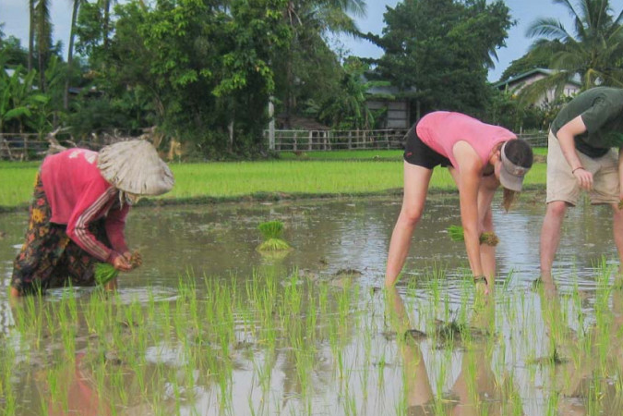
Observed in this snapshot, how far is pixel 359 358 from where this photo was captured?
3.65 metres

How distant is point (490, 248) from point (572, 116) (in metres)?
0.92

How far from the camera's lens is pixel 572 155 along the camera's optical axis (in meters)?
5.01

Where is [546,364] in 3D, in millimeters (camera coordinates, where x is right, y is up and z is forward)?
(883, -587, 3445)

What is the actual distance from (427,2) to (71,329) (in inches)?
1498

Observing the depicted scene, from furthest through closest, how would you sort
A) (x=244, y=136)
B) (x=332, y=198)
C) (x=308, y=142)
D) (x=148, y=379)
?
(x=308, y=142)
(x=244, y=136)
(x=332, y=198)
(x=148, y=379)

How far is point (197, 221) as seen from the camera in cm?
923

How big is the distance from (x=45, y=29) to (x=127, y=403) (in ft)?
86.4

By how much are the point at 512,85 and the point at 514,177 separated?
40.1 m

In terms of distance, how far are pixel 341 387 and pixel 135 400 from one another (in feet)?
2.33

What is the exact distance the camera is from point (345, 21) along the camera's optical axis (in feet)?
89.1

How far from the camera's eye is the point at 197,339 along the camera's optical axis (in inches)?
154

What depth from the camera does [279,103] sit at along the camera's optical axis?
97.1ft

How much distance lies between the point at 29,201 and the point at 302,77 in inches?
651

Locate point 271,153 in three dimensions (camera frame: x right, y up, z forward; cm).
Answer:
(-112, 153, 2651)

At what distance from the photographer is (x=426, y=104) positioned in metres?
35.3

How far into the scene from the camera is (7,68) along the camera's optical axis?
31777 millimetres

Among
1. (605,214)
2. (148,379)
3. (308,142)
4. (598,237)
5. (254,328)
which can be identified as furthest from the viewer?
(308,142)

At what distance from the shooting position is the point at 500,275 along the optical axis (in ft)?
18.4

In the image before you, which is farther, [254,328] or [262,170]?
[262,170]

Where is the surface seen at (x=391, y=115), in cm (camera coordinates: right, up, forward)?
(319, 368, 3692)

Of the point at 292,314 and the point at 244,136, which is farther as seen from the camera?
the point at 244,136

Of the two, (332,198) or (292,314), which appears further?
(332,198)
